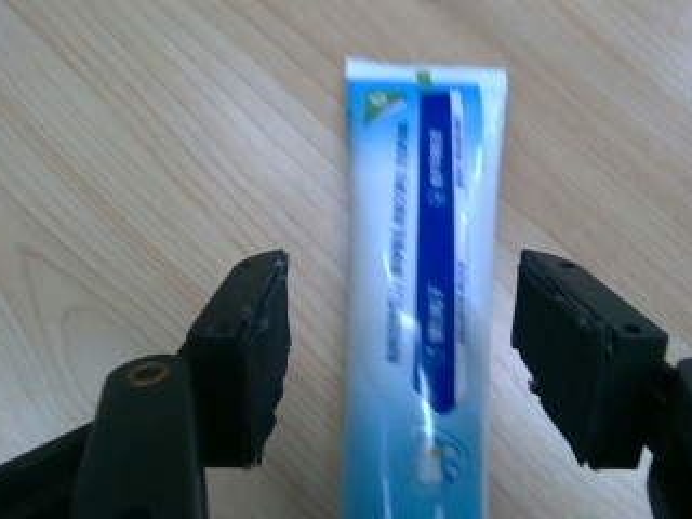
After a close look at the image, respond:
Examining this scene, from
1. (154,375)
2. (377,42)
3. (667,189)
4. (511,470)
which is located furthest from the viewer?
(377,42)

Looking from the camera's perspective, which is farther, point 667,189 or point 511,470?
point 667,189

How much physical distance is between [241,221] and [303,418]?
7.1 cm

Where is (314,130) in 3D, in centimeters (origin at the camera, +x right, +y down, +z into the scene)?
(-1.2, -4.9, 17.8)

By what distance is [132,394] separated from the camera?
0.207ft

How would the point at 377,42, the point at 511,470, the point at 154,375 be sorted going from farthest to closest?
the point at 377,42
the point at 511,470
the point at 154,375

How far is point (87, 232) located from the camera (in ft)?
0.564

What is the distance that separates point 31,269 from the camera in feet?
0.555

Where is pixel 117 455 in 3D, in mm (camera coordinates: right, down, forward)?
(-25, 22, 53)

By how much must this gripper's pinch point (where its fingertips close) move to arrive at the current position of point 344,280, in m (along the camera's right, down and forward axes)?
(-0.013, 0.001, 0.049)

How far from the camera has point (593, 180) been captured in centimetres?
16.5

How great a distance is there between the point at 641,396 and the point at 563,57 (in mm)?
156

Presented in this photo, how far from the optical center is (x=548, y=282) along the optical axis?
0.280 ft

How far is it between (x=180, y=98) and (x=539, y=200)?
14.1cm

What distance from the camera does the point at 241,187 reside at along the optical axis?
6.81 inches

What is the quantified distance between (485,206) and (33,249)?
0.160 meters

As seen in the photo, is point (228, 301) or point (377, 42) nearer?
point (228, 301)

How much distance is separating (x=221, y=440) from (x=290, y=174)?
0.382ft

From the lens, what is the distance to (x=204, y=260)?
0.545 feet

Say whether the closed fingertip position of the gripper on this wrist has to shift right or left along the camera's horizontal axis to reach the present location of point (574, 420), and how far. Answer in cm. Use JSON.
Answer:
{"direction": "right", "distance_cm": 2.5}

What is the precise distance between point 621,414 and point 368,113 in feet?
0.408

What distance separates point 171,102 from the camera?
18.5 cm

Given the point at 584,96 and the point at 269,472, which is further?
the point at 584,96

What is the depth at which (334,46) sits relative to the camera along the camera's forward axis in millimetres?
188

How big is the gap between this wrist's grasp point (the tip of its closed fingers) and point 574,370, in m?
0.045

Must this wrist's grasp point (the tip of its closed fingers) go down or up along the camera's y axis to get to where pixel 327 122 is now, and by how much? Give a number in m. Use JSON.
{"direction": "up", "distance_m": 0.059}

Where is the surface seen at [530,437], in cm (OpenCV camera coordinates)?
(5.7, 5.5, 14.3)
